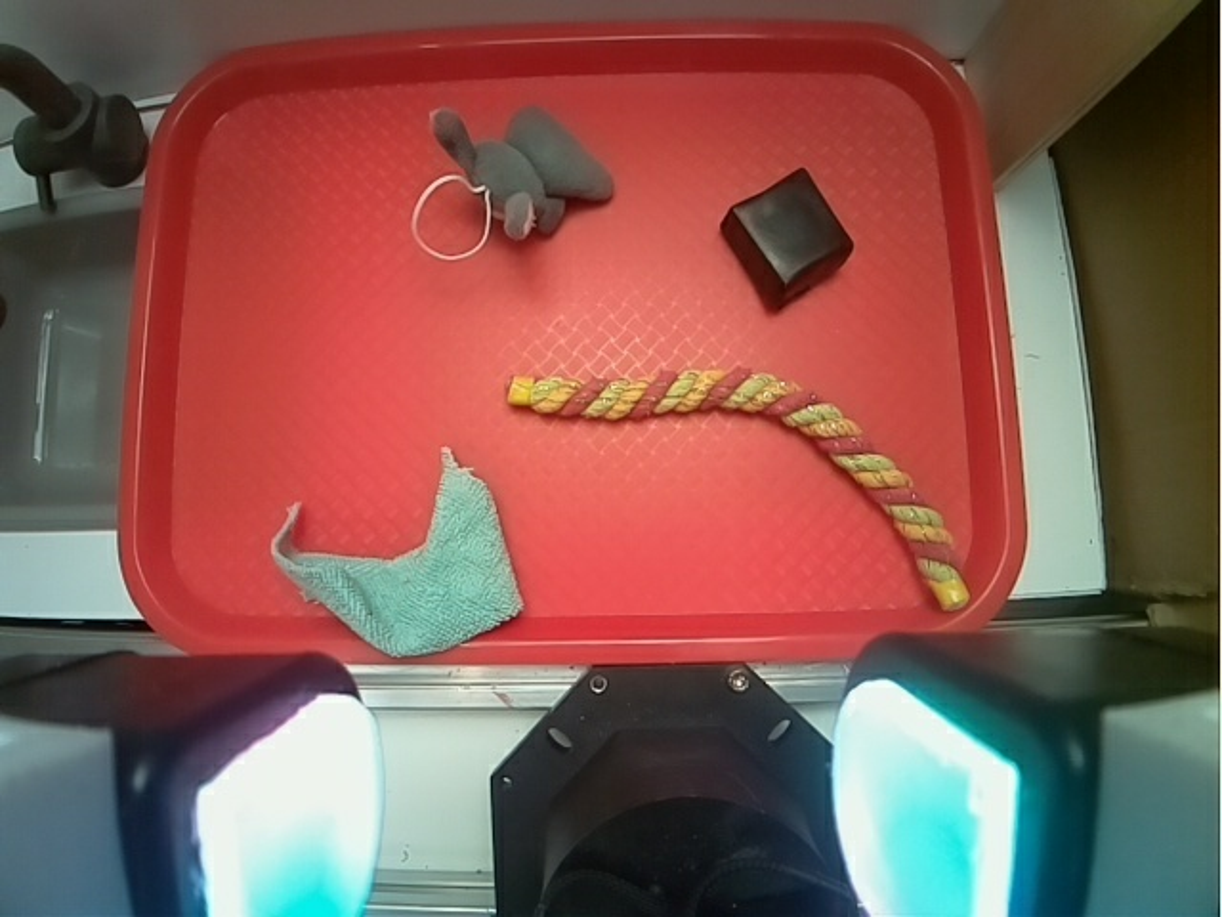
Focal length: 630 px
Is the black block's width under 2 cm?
no
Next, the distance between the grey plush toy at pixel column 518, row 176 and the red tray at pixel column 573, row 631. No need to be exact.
21 cm
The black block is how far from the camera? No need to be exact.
29 cm
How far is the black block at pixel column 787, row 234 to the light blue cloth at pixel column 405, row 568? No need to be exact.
24 cm
